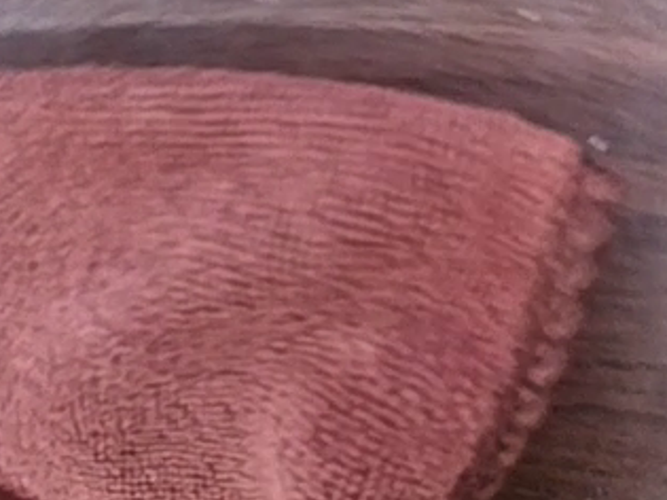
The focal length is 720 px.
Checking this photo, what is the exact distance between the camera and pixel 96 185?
0.088 metres

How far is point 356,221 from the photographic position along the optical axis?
3.17 inches

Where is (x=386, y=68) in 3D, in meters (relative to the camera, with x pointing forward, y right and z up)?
(0.081, 0.006, 0.021)

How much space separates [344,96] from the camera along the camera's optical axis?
0.262ft

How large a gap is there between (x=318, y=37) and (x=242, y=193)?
0.021 metres

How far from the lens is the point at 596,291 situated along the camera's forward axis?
80 millimetres

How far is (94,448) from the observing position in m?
0.097

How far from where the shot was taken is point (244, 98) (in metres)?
0.082

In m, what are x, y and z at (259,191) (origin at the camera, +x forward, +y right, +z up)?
(0.083, -0.009, 0.007)

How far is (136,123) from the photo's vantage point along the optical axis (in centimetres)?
8.5

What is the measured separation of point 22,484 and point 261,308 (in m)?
0.054

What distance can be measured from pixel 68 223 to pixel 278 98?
0.109ft

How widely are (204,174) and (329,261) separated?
18 millimetres

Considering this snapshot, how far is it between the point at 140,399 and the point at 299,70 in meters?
0.048

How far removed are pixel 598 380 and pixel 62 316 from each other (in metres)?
0.070

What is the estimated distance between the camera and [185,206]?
85mm

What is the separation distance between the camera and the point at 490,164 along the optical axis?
0.252 feet

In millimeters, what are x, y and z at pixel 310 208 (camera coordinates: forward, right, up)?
(81, -3, 5)
